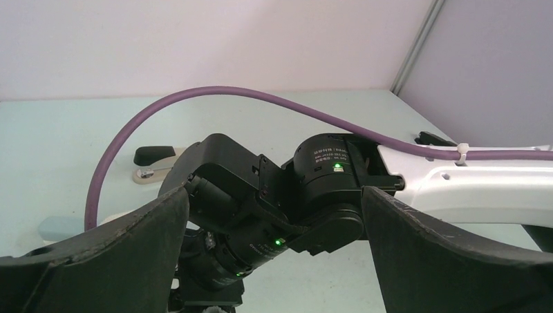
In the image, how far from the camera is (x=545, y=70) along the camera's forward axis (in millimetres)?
707

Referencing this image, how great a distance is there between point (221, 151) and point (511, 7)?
3.022ft

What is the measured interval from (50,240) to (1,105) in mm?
386

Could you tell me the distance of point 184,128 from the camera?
0.67 metres

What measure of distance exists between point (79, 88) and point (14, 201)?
314mm

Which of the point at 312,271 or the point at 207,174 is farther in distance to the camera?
the point at 312,271

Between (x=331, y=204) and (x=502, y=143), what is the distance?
85.0 centimetres

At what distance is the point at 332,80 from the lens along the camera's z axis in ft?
3.14

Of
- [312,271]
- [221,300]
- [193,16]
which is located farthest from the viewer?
[193,16]

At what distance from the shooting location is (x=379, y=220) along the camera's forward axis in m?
0.12

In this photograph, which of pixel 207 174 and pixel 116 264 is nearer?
pixel 116 264

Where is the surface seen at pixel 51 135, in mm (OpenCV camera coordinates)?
(-436, -40, 573)

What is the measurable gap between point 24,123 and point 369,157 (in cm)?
67.4

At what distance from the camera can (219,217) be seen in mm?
215

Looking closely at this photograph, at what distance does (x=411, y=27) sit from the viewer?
94.1 centimetres

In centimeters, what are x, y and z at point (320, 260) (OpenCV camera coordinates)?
(7.2, 17.0, 48.1)

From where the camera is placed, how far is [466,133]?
893mm

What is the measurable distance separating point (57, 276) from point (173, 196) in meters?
0.07

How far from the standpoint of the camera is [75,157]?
0.54 meters

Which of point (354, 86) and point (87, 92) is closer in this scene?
point (87, 92)

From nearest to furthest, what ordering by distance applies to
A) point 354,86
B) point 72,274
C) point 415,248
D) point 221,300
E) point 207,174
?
1. point 72,274
2. point 415,248
3. point 207,174
4. point 221,300
5. point 354,86

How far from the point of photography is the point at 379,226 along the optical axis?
12.4 centimetres

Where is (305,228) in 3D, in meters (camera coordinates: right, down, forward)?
(0.021, 0.050, 0.207)
